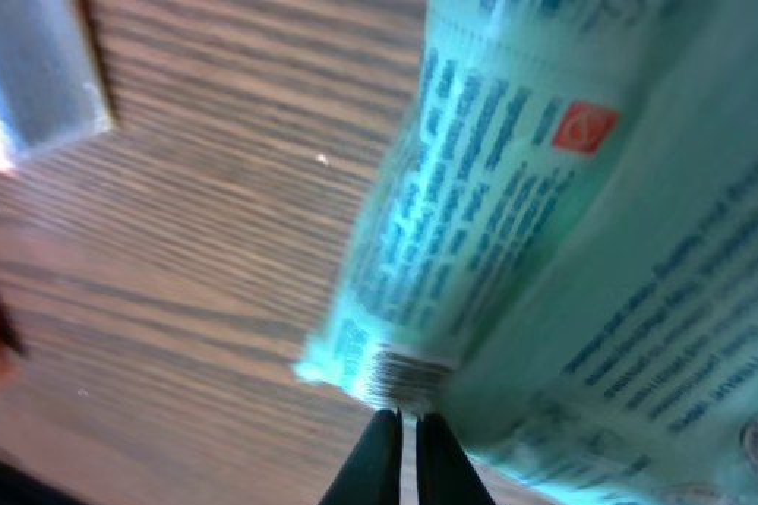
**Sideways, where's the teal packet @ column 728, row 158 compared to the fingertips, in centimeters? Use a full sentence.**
Relative to the jaws, the side-to-side position of the teal packet @ column 728, row 158 is 4.4 centimeters to the right.

